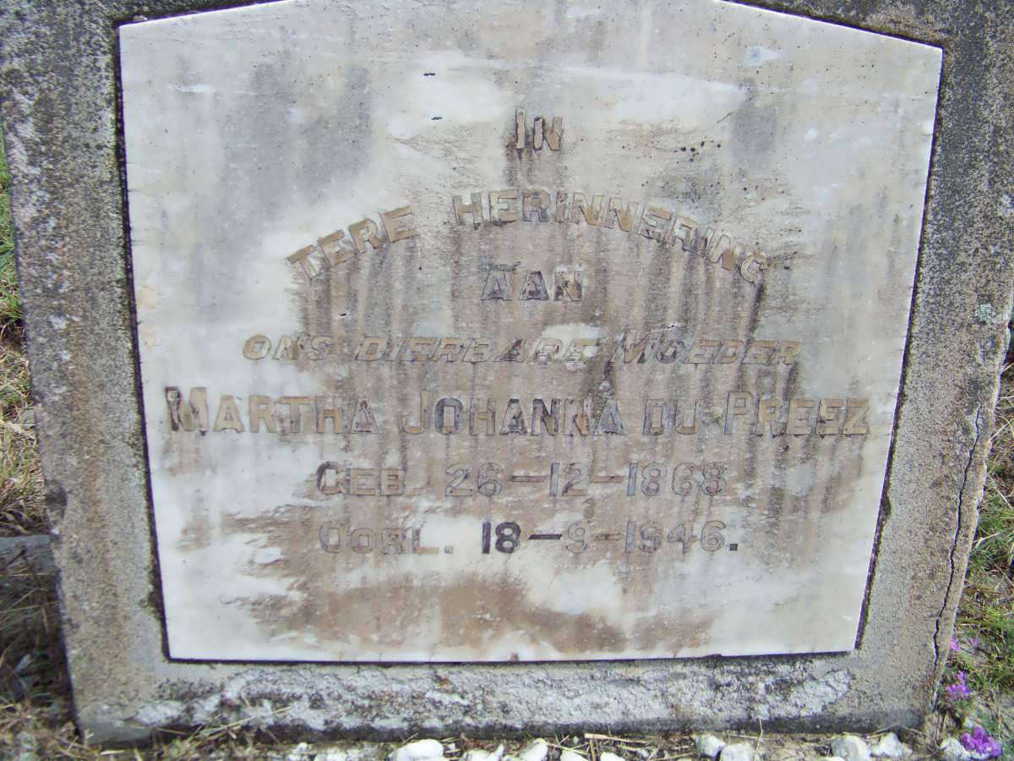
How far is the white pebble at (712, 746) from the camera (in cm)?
92.4
